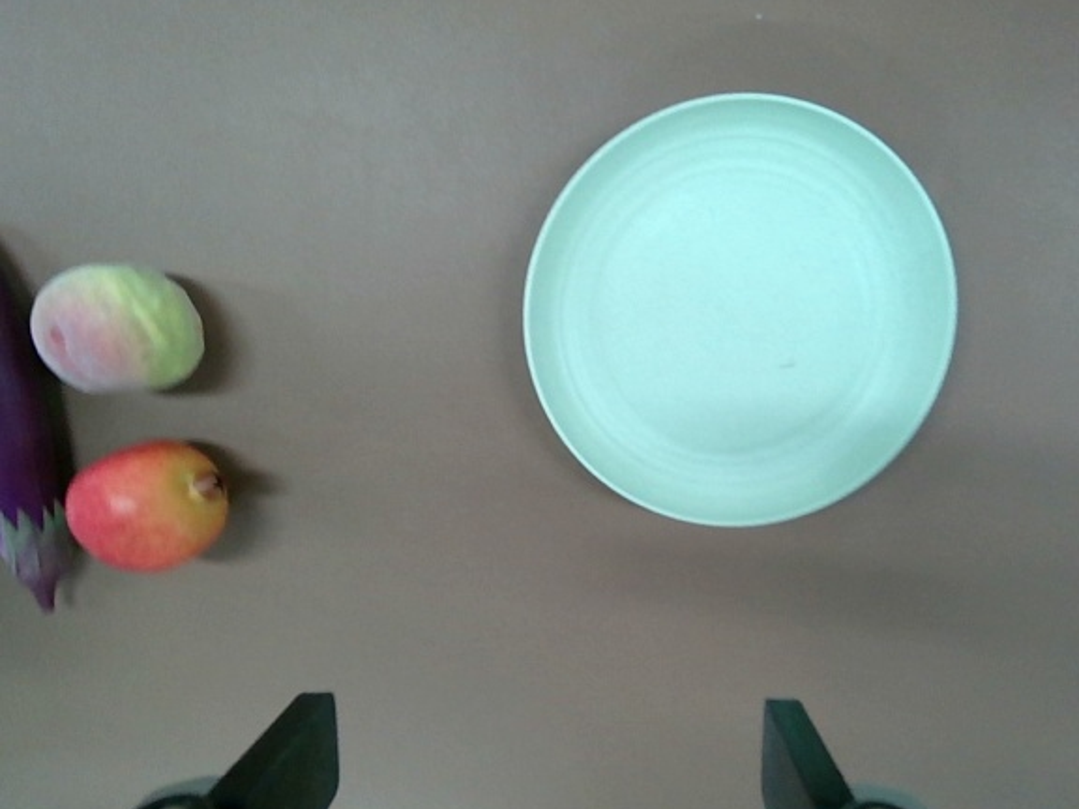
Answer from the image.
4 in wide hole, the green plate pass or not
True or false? False.
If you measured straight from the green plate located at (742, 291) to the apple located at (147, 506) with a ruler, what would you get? Approximately 13.7 in.
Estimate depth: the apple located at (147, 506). Approximately 15.6 in.
